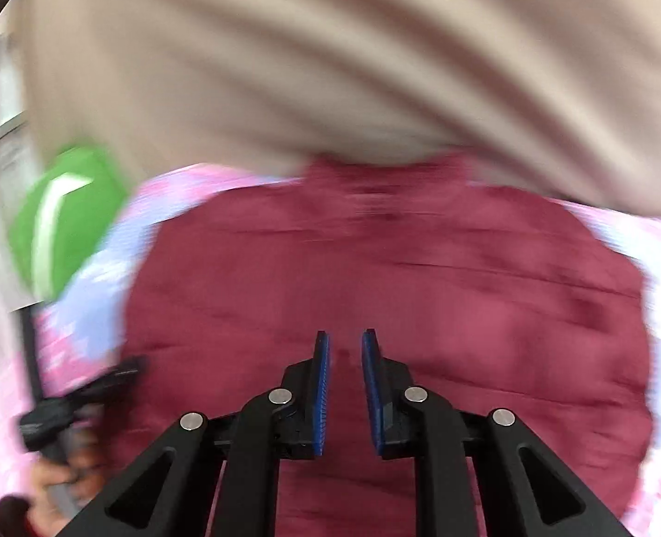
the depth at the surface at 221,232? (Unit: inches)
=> approximately 10.7 inches
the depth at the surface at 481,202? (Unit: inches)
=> approximately 7.6 inches
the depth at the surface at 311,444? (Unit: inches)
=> approximately 2.7 inches
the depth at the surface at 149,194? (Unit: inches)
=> approximately 15.3 inches
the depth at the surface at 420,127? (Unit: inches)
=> approximately 8.7 inches
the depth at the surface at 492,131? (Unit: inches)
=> approximately 7.6 inches
